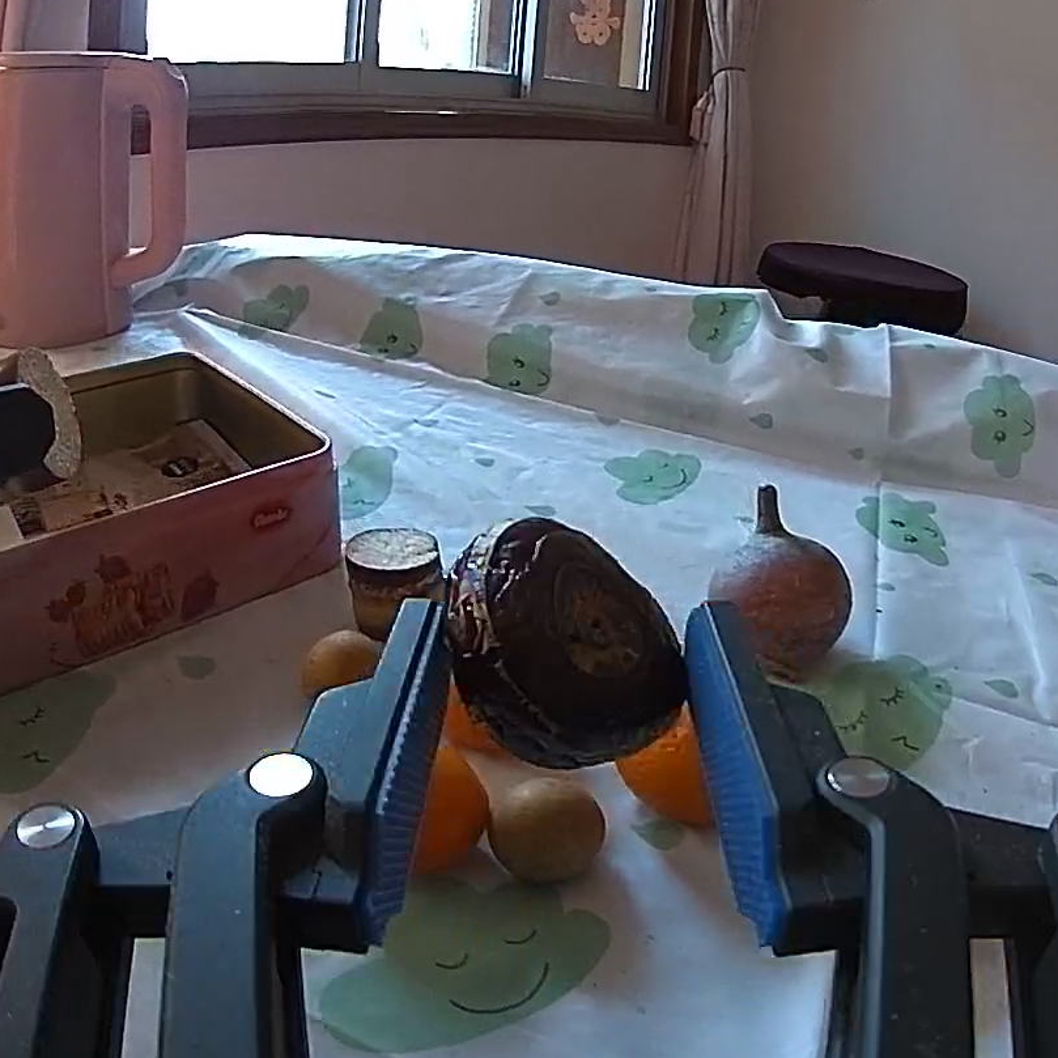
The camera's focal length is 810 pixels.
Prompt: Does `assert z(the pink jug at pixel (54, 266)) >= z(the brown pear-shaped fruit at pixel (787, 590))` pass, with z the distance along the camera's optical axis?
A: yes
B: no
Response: A

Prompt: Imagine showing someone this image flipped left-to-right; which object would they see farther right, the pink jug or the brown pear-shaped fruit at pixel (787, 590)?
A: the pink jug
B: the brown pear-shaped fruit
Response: A

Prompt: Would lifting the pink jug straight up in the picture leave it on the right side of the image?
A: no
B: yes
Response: A

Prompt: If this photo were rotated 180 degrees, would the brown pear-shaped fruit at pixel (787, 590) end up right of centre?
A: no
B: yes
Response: A

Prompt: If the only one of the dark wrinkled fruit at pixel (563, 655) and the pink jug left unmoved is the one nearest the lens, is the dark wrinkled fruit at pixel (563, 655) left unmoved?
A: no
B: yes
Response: B

